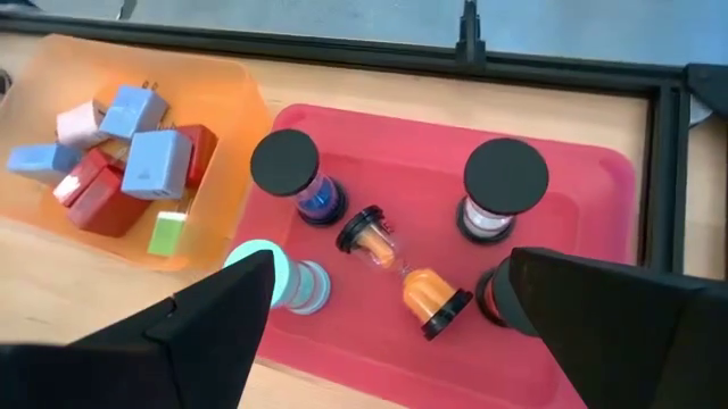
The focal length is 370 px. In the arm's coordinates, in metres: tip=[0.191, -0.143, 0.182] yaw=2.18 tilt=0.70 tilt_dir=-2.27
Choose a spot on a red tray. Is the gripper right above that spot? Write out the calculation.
Red tray: at (592, 170)
Spot straight below the gripper: (426, 299)
Offset right in the picture ≈ 0.120 m
Offset up in the picture ≈ 0.087 m
Picture right, in the arm's axes = (cos(yaw), sin(yaw)) = (cos(2.18), sin(2.18)) = (-0.572, 0.820)
Picture up, in the arm's axes = (-sin(yaw), cos(yaw)) = (-0.820, -0.572)
Move = offset right × picture right + offset up × picture up = 0.120 × (-0.572, 0.820) + 0.087 × (-0.820, -0.572) = (-0.140, 0.049) m
Goal = tip + move = (0.191, -0.143) + (-0.140, 0.049) = (0.051, -0.094) m
Length of the move = √((-0.140)² + 0.049²) = 0.148 m
Lined up (within 0.02 m)? 0.148 ≥ 0.02, so no
